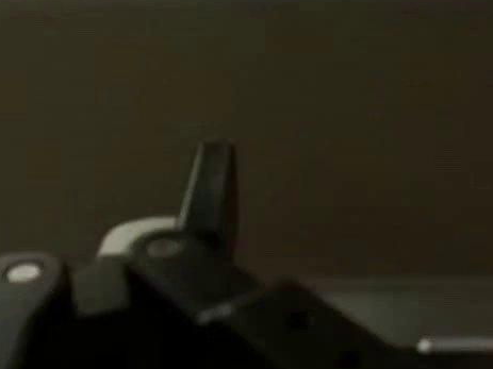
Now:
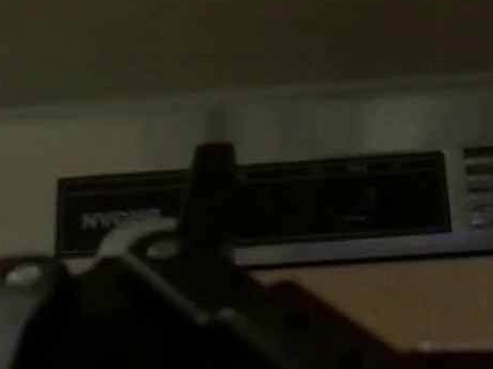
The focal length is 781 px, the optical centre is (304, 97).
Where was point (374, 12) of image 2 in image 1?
[358, 225]
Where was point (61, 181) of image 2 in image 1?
hidden
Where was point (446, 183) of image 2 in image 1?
out of view
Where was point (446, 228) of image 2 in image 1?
out of view
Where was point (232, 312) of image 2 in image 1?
on the gripper
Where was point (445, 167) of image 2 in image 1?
out of view
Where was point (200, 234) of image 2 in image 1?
on the gripper
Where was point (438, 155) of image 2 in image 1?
hidden
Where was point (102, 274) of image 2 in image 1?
on the gripper
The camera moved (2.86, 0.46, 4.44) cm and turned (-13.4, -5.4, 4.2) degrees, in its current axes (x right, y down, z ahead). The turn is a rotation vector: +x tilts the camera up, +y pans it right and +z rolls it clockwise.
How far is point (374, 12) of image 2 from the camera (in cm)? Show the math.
Same point in image 1: (358, 225)
Lens distortion: small
Corrected for the turn = (358, 225) rotated by (13.4, 5.4, -4.2) degrees = (435, 35)
Shift in x = 435 − 374 = 61 px
Pixels from centre = 435 − 304 = 131 px
Depth = (focal length × move right − pixels from centre × move ahead) / shift = (781 × 2.86 − 131 × 4.44) / 61 = (2233.66 − 581.64) / 61 = 1652.02 / 61 = 27.1 cm
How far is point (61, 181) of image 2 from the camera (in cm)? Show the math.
Same point in image 1: hidden, so can't triangulate
Depth by eye ≈ 29.5 cm
